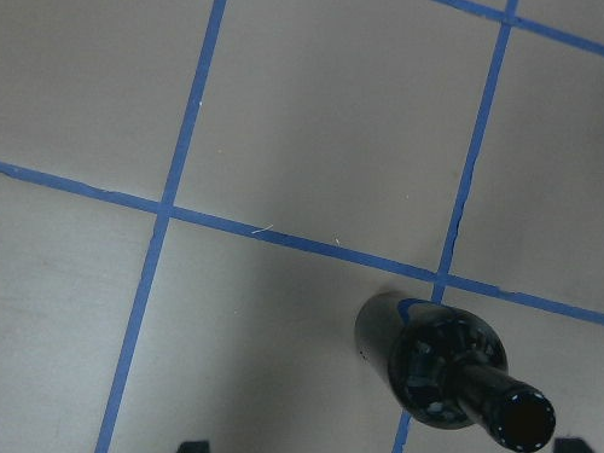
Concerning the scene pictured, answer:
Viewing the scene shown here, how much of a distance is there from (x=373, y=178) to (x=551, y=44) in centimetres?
20.4

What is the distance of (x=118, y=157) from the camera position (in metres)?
0.466

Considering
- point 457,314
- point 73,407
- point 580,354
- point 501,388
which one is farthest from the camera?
point 580,354

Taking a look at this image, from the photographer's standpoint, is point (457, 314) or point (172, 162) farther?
point (172, 162)

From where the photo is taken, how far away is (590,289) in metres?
0.493

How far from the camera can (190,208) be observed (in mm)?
468

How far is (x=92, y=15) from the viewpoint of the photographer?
0.467 m

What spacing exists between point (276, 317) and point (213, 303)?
53 millimetres

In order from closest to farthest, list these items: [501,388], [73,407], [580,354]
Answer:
[501,388] → [73,407] → [580,354]

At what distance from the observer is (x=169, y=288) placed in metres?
0.465

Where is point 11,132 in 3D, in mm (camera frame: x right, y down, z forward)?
(-230, -74, 460)

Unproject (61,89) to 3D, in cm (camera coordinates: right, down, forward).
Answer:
(-19.2, -10.9, 46.4)

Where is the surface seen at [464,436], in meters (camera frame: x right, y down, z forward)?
(0.144, 0.186, 0.480)

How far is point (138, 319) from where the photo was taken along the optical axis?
1.519ft

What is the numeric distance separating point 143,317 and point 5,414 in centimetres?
13.1

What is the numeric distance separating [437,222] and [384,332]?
5.83 inches

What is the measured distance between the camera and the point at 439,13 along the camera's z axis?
48.9cm

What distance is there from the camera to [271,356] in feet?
1.541

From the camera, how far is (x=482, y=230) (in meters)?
0.487

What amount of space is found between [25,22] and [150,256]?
210 millimetres

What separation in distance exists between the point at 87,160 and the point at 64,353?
0.157 m

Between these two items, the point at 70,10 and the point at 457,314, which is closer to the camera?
the point at 457,314

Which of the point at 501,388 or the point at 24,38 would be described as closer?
the point at 501,388
